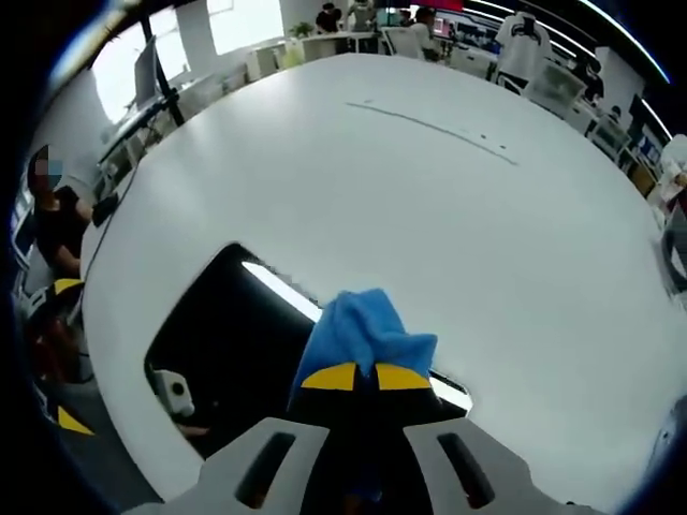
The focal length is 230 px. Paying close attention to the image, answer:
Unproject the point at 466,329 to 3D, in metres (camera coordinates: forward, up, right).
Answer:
(0.144, -0.049, 0.080)

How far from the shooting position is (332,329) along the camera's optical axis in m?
0.124

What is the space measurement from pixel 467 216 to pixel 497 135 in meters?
0.230

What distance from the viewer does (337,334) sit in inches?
4.77

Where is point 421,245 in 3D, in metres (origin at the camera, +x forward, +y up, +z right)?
(0.179, 0.014, 0.055)

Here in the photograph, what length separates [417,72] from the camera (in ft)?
1.537

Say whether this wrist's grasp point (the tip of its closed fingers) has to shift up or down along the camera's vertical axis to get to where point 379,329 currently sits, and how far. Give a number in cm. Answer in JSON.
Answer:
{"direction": "up", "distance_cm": 2.0}

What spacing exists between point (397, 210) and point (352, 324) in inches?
4.66

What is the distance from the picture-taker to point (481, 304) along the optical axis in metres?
0.152

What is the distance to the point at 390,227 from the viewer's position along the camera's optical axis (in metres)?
0.189

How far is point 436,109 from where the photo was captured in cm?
31.5

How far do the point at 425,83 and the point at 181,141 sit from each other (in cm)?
58.8

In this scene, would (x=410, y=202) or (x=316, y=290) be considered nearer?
(x=316, y=290)

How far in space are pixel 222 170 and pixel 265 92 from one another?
13.55 inches

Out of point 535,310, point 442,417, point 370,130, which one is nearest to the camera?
point 442,417

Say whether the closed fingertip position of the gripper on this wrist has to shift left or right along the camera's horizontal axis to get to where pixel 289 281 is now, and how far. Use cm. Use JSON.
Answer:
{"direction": "left", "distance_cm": 5.9}

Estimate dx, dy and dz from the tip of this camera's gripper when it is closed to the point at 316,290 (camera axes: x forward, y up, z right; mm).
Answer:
(36, 35, -39)

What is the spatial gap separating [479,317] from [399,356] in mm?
80

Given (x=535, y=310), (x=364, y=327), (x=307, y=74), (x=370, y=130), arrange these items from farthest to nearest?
(x=307, y=74) > (x=370, y=130) > (x=535, y=310) > (x=364, y=327)

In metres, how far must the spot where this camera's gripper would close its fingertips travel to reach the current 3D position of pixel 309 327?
0.046

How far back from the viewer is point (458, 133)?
0.272m

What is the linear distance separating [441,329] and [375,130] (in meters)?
0.262

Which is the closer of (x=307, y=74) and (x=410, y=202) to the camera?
(x=410, y=202)

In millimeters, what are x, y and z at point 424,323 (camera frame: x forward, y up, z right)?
(148, -43, 49)

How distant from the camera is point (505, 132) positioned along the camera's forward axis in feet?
0.948

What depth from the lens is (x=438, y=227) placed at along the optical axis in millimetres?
187

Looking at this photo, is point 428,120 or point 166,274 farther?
point 428,120
